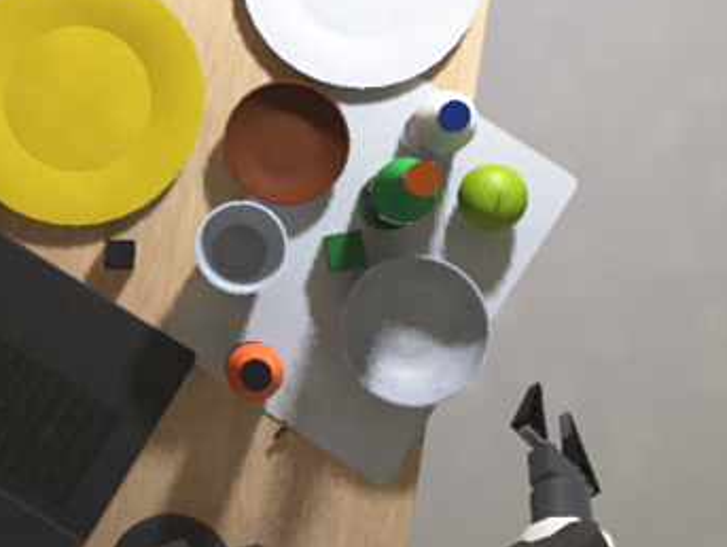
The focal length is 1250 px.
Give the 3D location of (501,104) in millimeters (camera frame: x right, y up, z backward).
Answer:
(246, 305, -2305)

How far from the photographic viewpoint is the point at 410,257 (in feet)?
4.144

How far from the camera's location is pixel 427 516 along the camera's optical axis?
2.264 m

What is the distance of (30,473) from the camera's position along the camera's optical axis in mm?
1249

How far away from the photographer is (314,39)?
1302 millimetres

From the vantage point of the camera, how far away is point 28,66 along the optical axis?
50.15 inches

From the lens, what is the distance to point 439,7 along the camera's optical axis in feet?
4.324

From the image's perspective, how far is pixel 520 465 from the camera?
2.287 meters

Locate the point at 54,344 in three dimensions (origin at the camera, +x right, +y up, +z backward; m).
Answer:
(-0.316, -0.073, -1.257)

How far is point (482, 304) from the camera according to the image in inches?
50.04
